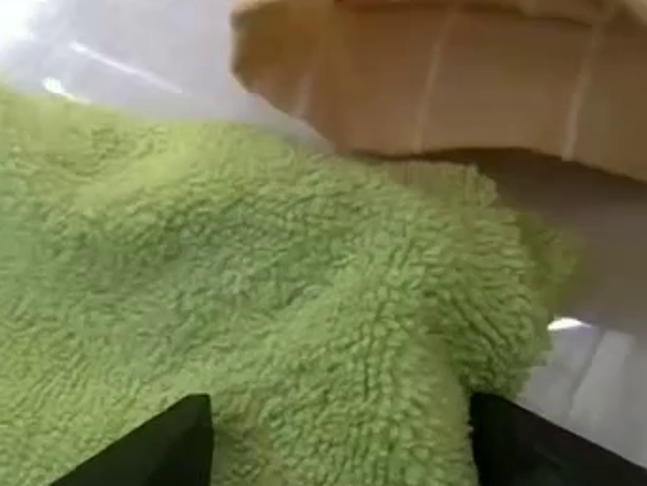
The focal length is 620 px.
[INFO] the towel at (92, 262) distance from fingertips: 58 millimeters
